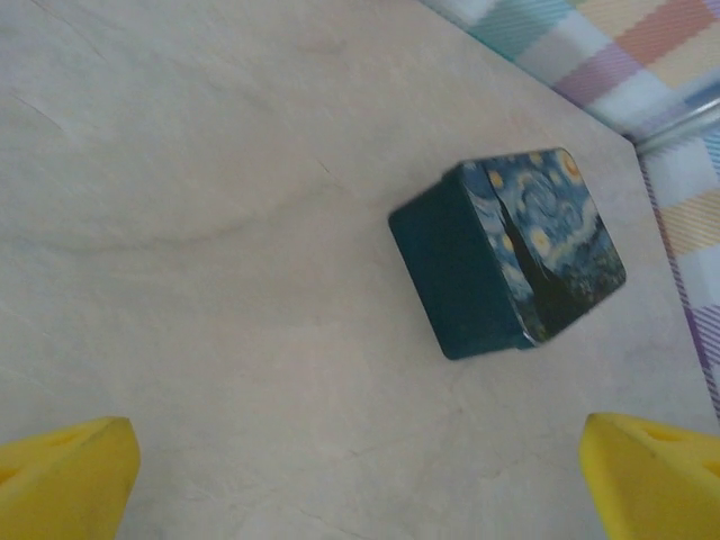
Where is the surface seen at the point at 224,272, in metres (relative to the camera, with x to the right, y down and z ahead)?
(-0.073, 0.001, 0.251)

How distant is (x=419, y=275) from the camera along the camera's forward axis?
32.6cm

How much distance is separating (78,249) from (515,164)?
0.285 metres

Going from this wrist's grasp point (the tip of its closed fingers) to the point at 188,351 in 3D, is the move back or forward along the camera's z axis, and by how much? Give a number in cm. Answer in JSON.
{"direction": "forward", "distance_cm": 13.3}

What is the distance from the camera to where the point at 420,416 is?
0.974ft

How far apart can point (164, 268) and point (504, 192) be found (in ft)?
0.728

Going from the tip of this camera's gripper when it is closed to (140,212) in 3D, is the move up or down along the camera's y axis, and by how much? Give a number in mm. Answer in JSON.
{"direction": "up", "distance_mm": 67}

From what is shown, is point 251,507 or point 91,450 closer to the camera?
point 91,450

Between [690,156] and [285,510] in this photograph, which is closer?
[285,510]

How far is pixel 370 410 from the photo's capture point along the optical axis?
277mm

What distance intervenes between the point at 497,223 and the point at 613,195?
1.396 feet

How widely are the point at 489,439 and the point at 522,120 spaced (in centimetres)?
37.5

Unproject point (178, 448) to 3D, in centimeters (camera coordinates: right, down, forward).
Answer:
(-8.4, 8.4, 20.9)

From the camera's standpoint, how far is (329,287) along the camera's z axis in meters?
0.288

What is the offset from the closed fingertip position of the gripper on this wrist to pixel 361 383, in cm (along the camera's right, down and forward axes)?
(0.4, 3.5, 18.7)

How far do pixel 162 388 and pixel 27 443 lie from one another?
0.143 metres

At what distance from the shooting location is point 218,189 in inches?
10.45

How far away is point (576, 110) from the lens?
0.630 meters

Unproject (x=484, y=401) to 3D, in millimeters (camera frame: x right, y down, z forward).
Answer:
(100, 99, 336)

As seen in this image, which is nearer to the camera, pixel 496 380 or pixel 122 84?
pixel 122 84

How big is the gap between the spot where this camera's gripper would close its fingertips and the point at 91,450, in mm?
50

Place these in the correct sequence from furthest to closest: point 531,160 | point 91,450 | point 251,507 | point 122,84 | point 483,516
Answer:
point 531,160 > point 483,516 > point 122,84 > point 251,507 > point 91,450

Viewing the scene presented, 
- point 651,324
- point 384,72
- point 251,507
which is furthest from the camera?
point 651,324

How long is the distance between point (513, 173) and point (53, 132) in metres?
0.285

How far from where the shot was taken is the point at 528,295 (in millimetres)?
281

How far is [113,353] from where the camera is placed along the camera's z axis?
0.206m

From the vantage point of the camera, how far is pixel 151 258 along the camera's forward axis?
23.0cm
